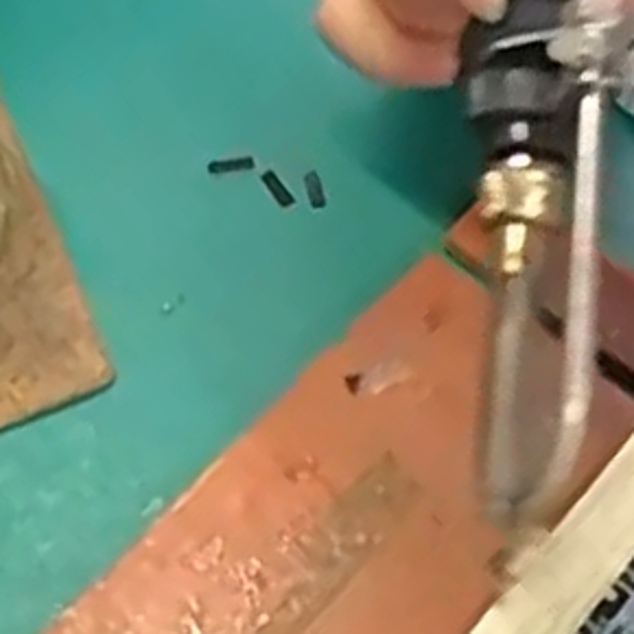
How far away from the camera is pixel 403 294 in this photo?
0.946ft

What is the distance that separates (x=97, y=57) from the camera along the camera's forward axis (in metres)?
0.331

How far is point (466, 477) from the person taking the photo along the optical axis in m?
0.266

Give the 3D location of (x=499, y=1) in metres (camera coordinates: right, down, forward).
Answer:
(0.028, -0.048, 0.217)

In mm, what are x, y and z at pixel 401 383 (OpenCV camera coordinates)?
(17, 13, 278)

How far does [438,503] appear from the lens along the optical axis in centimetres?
26.4

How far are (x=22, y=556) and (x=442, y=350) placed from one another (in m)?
0.092

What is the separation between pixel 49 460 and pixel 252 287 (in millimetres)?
56

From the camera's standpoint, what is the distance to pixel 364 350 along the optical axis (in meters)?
0.282

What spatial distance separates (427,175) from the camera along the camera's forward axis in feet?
1.011

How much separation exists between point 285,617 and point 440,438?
4.6 cm

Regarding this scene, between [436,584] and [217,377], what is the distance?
6.4cm

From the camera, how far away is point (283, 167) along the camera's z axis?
0.313 meters

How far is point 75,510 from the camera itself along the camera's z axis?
10.82 inches

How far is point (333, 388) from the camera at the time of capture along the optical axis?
27.8cm

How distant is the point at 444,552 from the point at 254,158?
0.337ft

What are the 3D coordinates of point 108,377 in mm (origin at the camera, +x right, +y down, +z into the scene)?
(-43, 12, 287)
